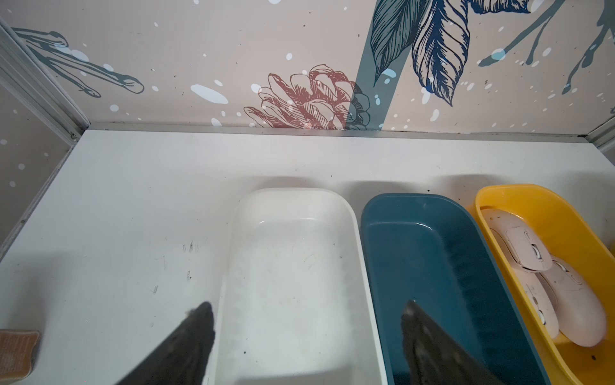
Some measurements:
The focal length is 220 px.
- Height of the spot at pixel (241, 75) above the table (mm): 85
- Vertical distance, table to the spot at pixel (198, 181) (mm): 0
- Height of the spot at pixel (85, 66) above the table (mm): 90
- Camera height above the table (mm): 318
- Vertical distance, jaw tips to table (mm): 211
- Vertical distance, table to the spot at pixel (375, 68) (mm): 108
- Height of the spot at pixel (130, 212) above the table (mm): 0
